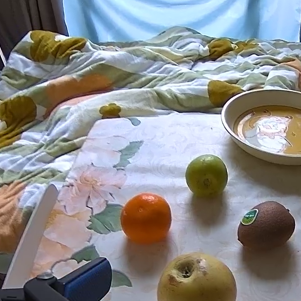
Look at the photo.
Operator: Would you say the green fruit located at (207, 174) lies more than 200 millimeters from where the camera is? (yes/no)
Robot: yes
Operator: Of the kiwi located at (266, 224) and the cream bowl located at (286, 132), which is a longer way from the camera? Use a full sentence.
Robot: Between the kiwi located at (266, 224) and the cream bowl located at (286, 132), the greater distance from the camera belongs to the cream bowl.
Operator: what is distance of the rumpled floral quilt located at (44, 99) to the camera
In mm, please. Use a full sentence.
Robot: The camera is separated from the rumpled floral quilt located at (44, 99) by 1013 millimeters.
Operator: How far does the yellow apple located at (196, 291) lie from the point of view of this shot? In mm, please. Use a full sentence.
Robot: The depth of the yellow apple located at (196, 291) is 220 millimeters.
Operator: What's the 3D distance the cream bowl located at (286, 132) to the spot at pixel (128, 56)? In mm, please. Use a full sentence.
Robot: Going straight from the cream bowl located at (286, 132) to the spot at pixel (128, 56) covers 746 millimeters.
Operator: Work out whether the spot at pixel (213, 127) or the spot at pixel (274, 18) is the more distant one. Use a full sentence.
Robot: When the spot at pixel (213, 127) and the spot at pixel (274, 18) are compared by camera distance, the farther is the spot at pixel (274, 18).
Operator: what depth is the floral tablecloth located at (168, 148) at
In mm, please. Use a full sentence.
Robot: From where the picture was taken, the floral tablecloth located at (168, 148) is about 463 millimeters away.
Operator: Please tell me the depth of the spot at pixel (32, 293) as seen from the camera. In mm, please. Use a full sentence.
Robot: Seen from the camera, the spot at pixel (32, 293) lies at a depth of 84 millimeters.
